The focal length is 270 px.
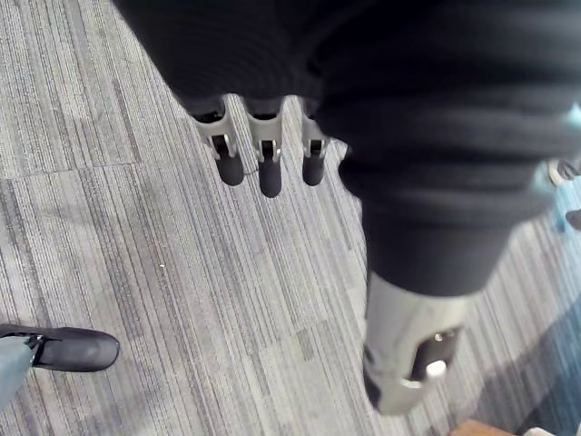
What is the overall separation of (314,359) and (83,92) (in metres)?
0.755

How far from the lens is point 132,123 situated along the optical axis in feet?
1.883

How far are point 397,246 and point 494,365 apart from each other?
1.237 metres

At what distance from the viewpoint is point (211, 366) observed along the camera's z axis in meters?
0.562

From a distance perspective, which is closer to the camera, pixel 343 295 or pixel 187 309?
pixel 187 309

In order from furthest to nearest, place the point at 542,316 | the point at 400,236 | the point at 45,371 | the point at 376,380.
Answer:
the point at 542,316
the point at 45,371
the point at 376,380
the point at 400,236

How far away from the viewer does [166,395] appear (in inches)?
20.44

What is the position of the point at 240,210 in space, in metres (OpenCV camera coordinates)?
(-0.136, -0.037, 0.647)

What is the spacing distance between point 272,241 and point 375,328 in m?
0.600

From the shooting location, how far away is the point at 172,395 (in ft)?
1.715

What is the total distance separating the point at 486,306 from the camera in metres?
1.022

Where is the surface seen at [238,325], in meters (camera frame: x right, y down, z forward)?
(-0.130, 0.217, 0.598)

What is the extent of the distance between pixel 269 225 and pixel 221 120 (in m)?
0.557

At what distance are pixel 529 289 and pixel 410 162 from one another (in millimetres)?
1519

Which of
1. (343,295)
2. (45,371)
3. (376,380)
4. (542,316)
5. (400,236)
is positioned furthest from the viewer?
(542,316)

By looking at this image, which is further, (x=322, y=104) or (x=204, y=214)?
(x=204, y=214)

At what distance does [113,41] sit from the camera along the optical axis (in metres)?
0.586

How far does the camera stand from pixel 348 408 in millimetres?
681

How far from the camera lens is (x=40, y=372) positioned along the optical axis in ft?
1.452

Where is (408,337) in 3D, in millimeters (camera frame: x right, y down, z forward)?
(28, 28, 70)

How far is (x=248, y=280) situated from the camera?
2.052ft

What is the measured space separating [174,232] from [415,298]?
0.582 m

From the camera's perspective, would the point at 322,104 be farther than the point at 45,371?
No
